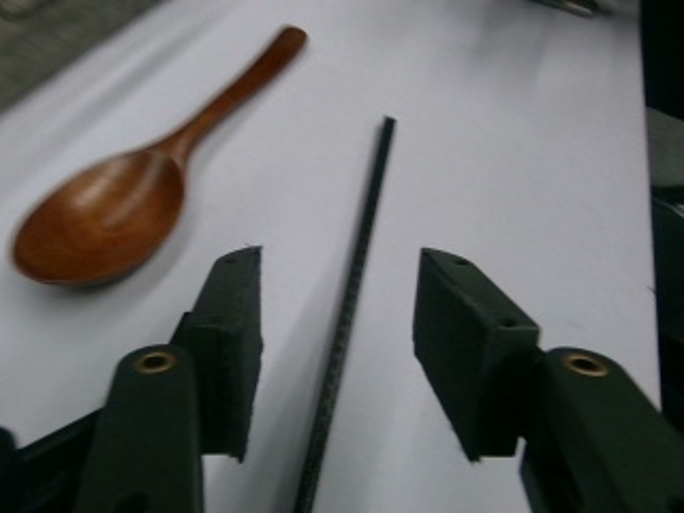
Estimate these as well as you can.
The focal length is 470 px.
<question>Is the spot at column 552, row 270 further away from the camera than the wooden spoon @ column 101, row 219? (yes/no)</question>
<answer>Yes</answer>
